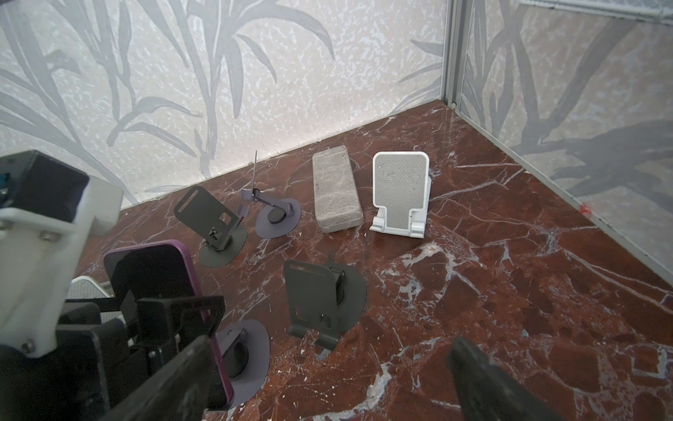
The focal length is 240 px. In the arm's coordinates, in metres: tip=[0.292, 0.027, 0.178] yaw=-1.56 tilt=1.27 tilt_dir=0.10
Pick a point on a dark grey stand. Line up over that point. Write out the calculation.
Dark grey stand: at (326, 290)
Going straight down, the gripper lands at: (383, 415)
Gap right in the picture ≈ -0.034 m
Gap up in the picture ≈ 0.081 m
Picture right, in the arm's axes = (cos(yaw), sin(yaw)) = (cos(-1.56), sin(-1.56)) = (0.011, -1.000)
Picture up, in the arm's axes = (-sin(yaw), cos(yaw)) = (1.000, 0.011)
Move = gap right · picture right + gap up · picture up = -0.034 · (0.011, -1.000) + 0.081 · (1.000, 0.011) = (0.081, 0.035) m
New position = tip + move = (0.292, 0.027) + (0.081, 0.035) = (0.373, 0.062) m
Length of the move = √(0.081² + 0.035²) = 0.088 m
Lined up to begin with (within 0.02 m)? 0.088 ≥ 0.02, so no
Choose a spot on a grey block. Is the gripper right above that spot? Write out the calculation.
Grey block: at (340, 215)
Going straight down, the gripper lands at: (383, 415)
Gap right in the picture ≈ -0.025 m
Gap up in the picture ≈ 0.202 m
Picture right, in the arm's axes = (cos(yaw), sin(yaw)) = (cos(-1.56), sin(-1.56)) = (0.011, -1.000)
Picture up, in the arm's axes = (-sin(yaw), cos(yaw)) = (1.000, 0.011)
Move = gap right · picture right + gap up · picture up = -0.025 · (0.011, -1.000) + 0.202 · (1.000, 0.011) = (0.202, 0.027) m
New position = tip + move = (0.292, 0.027) + (0.202, 0.027) = (0.494, 0.054) m
Length of the move = √(0.202² + 0.027²) = 0.204 m
Lined up (within 0.02 m)? 0.204 ≥ 0.02, so no
